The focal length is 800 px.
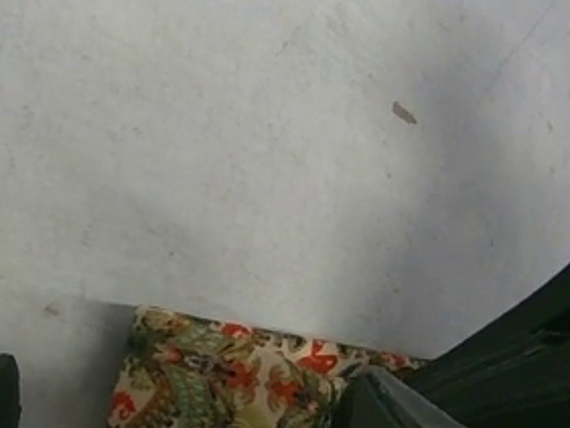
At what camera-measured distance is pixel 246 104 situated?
0.19 meters

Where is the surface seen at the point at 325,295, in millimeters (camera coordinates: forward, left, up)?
(216, -11, -22)

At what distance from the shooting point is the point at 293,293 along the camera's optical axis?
20.7 cm

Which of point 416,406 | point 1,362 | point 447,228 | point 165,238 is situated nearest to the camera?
point 416,406

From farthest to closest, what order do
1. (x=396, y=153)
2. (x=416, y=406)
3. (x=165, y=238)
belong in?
(x=396, y=153), (x=165, y=238), (x=416, y=406)

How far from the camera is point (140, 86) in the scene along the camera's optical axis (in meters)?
0.17

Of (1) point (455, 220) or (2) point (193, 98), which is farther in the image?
(1) point (455, 220)

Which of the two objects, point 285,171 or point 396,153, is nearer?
point 285,171

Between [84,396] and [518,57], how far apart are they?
7.56 inches

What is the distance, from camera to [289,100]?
7.91 inches

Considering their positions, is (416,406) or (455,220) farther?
(455,220)

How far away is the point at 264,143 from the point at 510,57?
11.9cm

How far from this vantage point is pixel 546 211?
307 mm

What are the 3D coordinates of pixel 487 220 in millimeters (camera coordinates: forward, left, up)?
(276, -67, -3)

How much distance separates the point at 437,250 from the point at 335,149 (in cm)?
5.9

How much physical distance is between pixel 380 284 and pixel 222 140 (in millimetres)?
74

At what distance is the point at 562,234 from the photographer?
31.8 cm

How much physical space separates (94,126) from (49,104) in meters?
0.01

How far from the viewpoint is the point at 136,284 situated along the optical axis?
0.556ft

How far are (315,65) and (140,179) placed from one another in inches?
2.43

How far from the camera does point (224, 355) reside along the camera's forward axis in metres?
0.17

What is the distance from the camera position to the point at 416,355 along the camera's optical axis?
0.25 m

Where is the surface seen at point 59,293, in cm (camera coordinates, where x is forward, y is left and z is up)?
(15.5, 4.5, -1.6)
